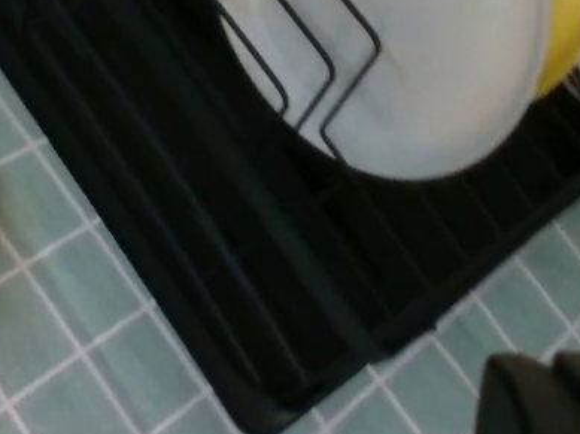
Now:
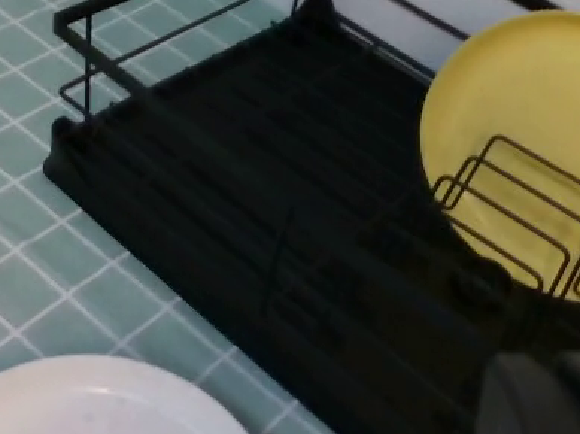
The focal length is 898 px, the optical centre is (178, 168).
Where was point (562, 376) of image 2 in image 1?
on the gripper
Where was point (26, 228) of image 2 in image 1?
out of view
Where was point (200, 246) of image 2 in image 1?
out of view
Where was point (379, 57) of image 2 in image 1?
out of view
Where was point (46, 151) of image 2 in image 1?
out of view
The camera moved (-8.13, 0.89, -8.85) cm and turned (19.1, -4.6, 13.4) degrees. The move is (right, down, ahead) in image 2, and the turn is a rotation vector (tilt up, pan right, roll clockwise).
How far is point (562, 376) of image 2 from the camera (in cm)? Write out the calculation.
Match in image 1: it moves with the camera, so can't triangulate
Estimated depth ~ 10.5 cm
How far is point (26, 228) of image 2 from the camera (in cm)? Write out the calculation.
Match in image 1: out of view, so can't triangulate
Estimated depth ~ 56.8 cm
